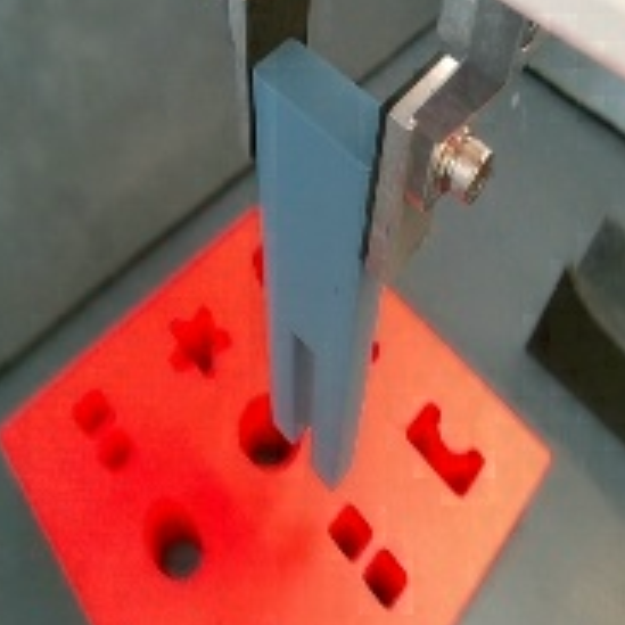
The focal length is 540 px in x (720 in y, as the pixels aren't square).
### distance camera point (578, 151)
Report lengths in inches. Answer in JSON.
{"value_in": 20.0}

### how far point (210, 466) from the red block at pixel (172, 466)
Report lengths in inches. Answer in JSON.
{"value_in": 0.8}

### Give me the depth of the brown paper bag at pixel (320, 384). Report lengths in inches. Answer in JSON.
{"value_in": null}

